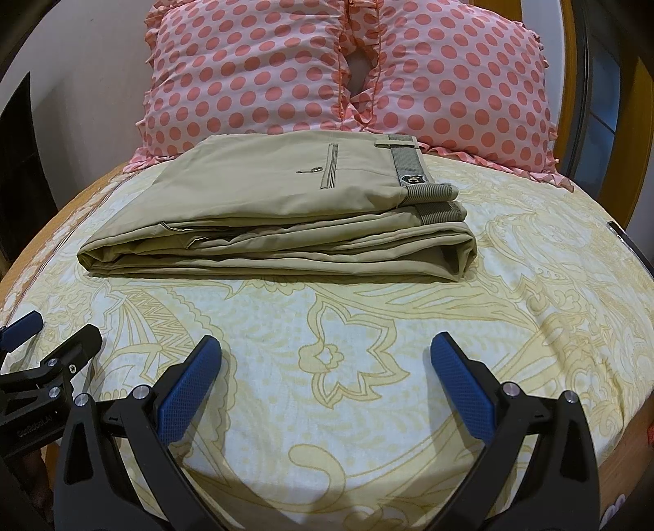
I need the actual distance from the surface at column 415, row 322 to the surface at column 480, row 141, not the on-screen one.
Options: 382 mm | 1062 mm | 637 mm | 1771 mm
382 mm
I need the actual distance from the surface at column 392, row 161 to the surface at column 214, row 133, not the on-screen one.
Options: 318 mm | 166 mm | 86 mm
318 mm
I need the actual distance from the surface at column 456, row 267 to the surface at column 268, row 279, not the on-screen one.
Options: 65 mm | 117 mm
117 mm
